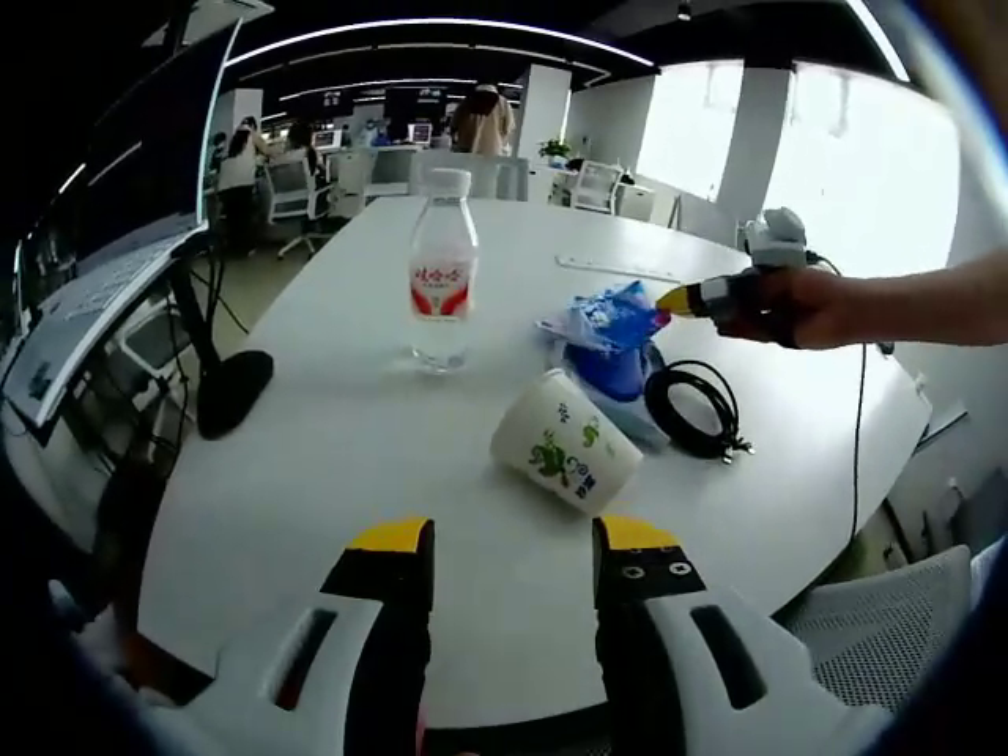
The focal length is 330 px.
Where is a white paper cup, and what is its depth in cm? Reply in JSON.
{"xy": [555, 437], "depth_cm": 18.9}
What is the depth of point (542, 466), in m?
0.193
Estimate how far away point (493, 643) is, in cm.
13.6
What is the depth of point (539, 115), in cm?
410.3
